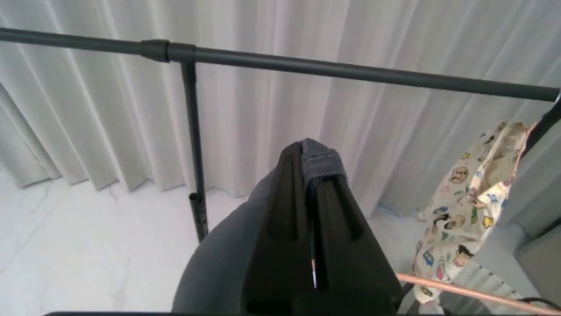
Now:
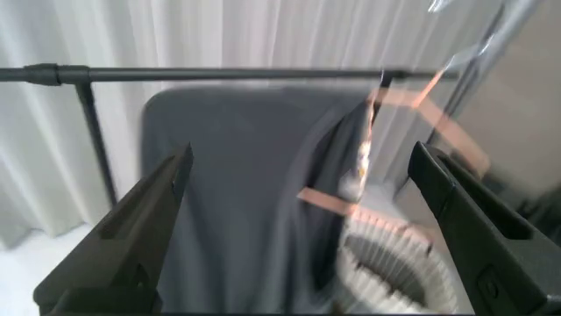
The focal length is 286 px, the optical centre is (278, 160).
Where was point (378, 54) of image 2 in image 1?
[545, 66]
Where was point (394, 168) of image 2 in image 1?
[528, 213]
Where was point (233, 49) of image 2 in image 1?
[352, 45]
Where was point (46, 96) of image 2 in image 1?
[174, 71]
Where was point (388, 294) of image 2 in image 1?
out of view
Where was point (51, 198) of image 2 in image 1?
[163, 160]
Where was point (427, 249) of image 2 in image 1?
out of view
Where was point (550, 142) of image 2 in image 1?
out of view
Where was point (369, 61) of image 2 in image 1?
[527, 74]
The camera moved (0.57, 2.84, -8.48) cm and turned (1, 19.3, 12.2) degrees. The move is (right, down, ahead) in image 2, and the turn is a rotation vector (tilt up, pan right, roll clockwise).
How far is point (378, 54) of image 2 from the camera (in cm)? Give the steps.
Match in image 1: (545, 66)
Lens distortion: small
With the camera's turn undone = (545, 66) rotated by (-1, -19.3, -12.2) degrees = (385, 54)
Disparity in x = 385 − 378 = 7 px, too small to triangulate
Estimated depth ≈ 131.6 cm
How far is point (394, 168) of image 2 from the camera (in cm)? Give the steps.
Match in image 1: (528, 213)
Lens distortion: small
With the camera's turn undone = (528, 213) rotated by (-1, -19.3, -12.2) degrees = (398, 173)
Disparity in y = 173 − 168 = 5 px, too small to triangulate
Estimated depth ≈ 203.9 cm
